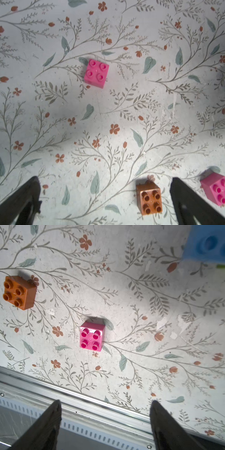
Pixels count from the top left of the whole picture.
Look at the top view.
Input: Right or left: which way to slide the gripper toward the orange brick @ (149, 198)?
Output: Relative to my fingers, the orange brick @ (149, 198) is on my right.
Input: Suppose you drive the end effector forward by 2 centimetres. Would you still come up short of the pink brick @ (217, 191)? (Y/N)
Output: Y.
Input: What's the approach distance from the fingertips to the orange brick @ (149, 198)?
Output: The axial distance from the jaws to the orange brick @ (149, 198) is 4.6 centimetres.
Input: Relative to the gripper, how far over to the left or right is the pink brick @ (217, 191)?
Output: Relative to the jaws, the side-to-side position of the pink brick @ (217, 191) is 16.5 centimetres to the right.
